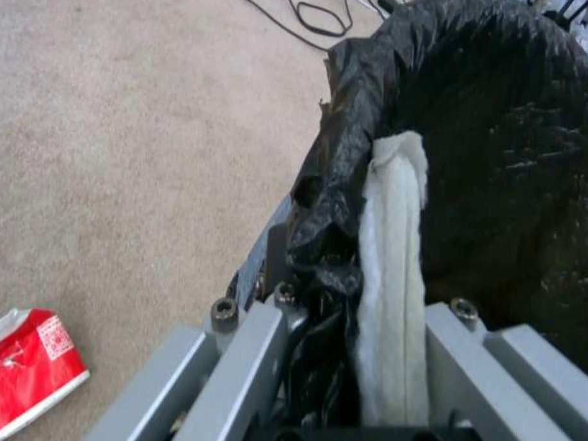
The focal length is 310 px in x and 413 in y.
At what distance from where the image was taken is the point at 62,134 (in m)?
0.548

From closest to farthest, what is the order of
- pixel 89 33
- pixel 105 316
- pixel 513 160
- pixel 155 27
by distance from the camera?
pixel 513 160 < pixel 105 316 < pixel 89 33 < pixel 155 27

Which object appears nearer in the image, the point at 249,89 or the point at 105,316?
the point at 105,316

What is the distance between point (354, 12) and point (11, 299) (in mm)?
1307

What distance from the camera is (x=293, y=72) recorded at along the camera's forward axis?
893mm

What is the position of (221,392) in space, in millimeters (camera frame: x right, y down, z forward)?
(-16, 29, 70)

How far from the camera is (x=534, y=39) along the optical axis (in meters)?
0.142

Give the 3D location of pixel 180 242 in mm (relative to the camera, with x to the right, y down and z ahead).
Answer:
(-182, 27, 504)

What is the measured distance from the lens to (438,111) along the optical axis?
0.159 m

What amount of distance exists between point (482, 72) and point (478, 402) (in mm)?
129

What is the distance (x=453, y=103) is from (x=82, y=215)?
0.520 metres

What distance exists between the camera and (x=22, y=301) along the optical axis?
39.5 centimetres

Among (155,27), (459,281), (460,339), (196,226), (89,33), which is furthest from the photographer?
(155,27)

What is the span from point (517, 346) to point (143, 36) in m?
0.897

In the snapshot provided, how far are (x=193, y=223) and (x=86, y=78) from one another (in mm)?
357

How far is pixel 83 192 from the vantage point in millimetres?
500

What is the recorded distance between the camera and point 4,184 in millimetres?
468

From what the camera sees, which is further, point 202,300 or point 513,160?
point 202,300

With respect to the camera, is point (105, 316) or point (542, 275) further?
point (105, 316)

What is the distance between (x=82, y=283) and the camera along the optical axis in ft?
1.401

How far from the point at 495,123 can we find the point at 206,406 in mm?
179

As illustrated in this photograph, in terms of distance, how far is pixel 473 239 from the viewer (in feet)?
0.661

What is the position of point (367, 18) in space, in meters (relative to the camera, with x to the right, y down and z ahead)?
(0.307, -0.633, 1.305)
